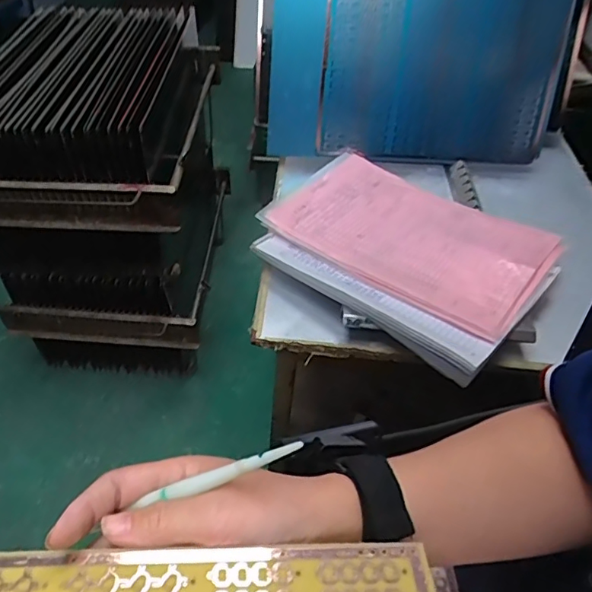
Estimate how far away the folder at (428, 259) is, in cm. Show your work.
Edges: (305, 182), (532, 295)
Actual size ≈ 32.5 cm
Size in the image = √((532 - 305)² + (295 - 182)²) = 254 px
Focal length ≈ 500 px
Distance from the camera = focal length × actual size / size in the image = 500 × 32.5 / 254 = 64.0 cm
